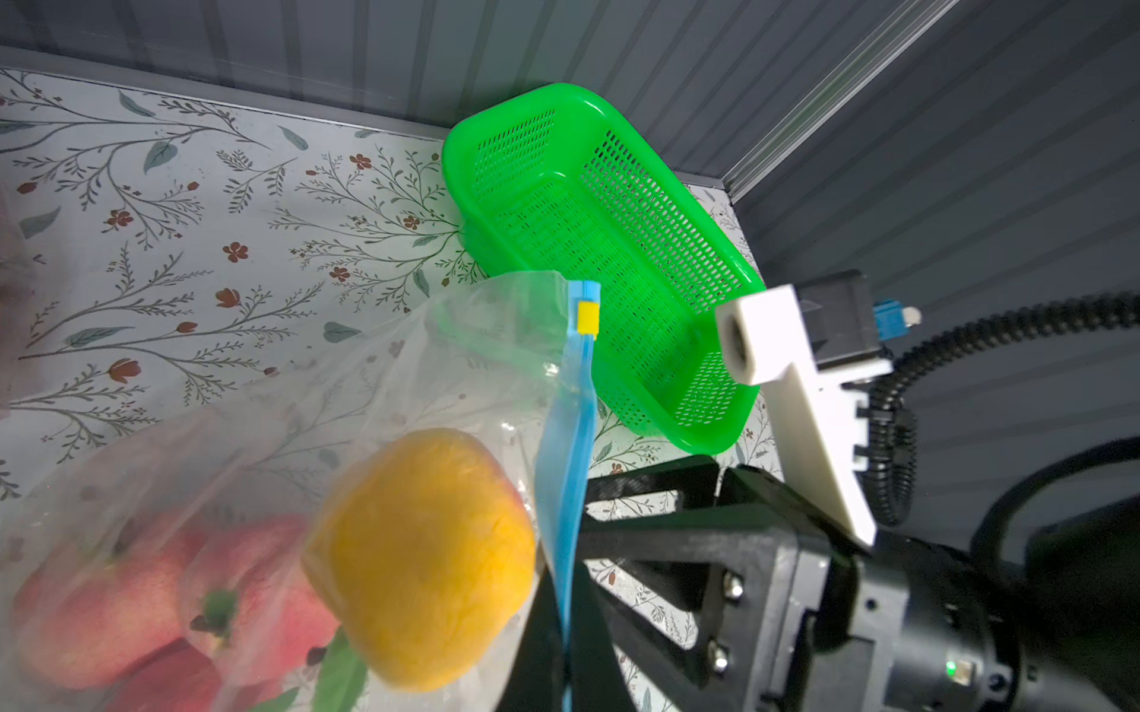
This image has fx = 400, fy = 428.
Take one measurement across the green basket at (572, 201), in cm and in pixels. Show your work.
Real span ≈ 37.2 cm
Edges: (481, 112), (748, 411)
Apparent span = √((748 − 481)² + (411 − 112)²) = 401 px
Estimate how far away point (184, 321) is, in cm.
29.2
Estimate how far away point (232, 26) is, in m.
0.331
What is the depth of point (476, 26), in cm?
38.8
